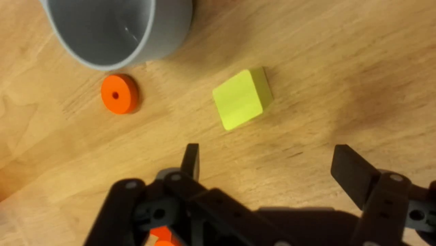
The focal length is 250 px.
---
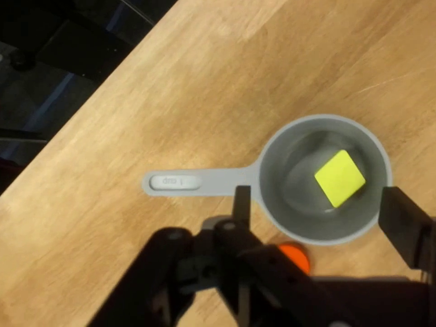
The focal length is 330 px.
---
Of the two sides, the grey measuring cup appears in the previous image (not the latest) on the left.
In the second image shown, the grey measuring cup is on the right.
